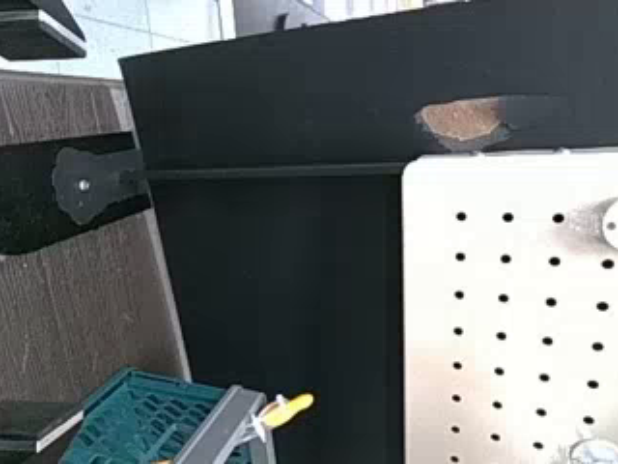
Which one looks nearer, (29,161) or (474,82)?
(474,82)

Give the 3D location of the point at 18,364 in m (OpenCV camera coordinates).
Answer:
(-0.221, 0.101, 0.309)

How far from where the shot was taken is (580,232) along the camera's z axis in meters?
0.264

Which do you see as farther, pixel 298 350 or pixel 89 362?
pixel 298 350

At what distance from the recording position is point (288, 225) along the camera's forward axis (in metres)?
0.378

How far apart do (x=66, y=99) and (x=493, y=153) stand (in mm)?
342

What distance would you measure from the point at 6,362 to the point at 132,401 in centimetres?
11.7

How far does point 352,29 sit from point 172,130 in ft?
0.615

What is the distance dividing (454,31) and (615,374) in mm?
251

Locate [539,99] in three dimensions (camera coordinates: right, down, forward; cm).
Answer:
(15.1, -8.7, 27.6)

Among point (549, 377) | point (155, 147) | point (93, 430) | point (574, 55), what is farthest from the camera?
point (155, 147)

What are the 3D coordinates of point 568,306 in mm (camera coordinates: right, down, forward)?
(171, 49, 278)

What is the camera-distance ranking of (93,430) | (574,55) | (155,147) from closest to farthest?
(574,55) → (93,430) → (155,147)

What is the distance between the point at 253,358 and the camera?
1.473ft

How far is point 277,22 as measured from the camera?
242.2 cm

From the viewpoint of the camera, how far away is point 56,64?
1.127 meters

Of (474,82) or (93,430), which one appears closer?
(474,82)

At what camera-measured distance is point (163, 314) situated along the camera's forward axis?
0.461 metres

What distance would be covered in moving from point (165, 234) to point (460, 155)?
0.996ft

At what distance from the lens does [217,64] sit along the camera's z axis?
34.9 centimetres

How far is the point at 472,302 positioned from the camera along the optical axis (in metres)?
0.300

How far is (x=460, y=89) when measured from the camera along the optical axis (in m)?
0.291

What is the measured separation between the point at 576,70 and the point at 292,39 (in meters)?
0.194
